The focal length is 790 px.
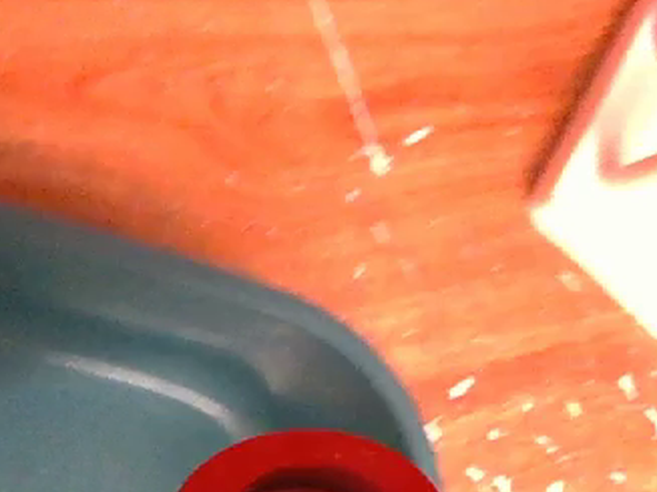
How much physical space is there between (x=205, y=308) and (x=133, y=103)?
8.7 centimetres

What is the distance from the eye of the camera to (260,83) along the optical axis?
0.245 m

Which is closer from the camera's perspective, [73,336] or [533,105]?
[73,336]

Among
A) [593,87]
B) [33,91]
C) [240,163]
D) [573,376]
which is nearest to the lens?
[33,91]

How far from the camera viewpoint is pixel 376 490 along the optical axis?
0.280ft

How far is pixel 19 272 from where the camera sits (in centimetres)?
16.3

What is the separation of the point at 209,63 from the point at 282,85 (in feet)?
0.078

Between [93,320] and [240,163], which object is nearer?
[93,320]

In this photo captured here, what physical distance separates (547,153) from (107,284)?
18.6 cm

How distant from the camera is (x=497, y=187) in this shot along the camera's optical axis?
0.278 m

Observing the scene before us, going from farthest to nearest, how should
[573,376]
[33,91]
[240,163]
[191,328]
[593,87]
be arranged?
[593,87], [573,376], [240,163], [33,91], [191,328]

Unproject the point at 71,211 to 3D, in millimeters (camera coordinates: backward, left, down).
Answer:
(-211, 70, -9)

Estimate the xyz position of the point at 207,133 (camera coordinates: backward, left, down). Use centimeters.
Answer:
(-23.4, 3.6, -3.3)

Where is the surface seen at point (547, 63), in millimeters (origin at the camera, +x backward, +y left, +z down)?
(-303, -82, -68)

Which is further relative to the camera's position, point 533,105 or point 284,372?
point 533,105

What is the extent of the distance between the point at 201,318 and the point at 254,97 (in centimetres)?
9.4

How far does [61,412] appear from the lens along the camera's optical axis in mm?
195

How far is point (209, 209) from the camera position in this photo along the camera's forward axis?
9.00 inches

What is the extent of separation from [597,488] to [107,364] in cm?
17.3

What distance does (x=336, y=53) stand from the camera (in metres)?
0.261

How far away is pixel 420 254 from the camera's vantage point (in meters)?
0.258

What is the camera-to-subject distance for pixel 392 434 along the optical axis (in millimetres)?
168

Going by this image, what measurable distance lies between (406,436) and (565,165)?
146 millimetres
